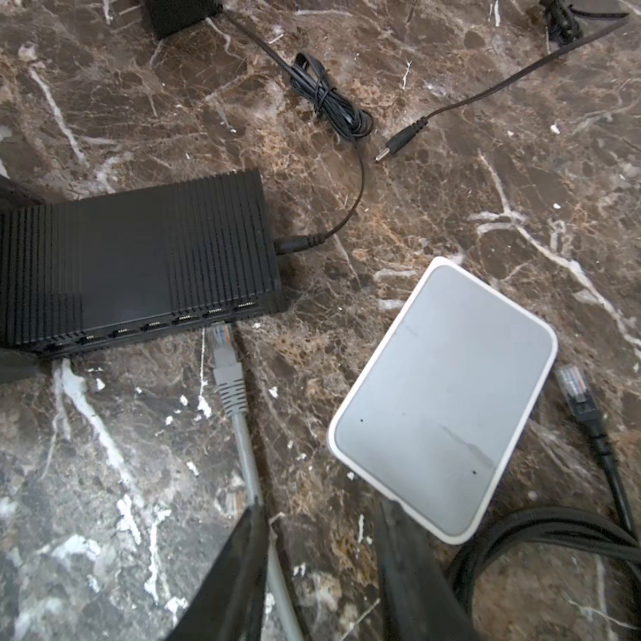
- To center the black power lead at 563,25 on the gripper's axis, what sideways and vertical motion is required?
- right by 17.0 centimetres, then up by 14.4 centimetres
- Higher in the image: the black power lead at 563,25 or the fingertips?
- the black power lead at 563,25
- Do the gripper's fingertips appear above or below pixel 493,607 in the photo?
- above
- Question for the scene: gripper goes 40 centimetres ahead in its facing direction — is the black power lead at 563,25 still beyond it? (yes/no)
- no
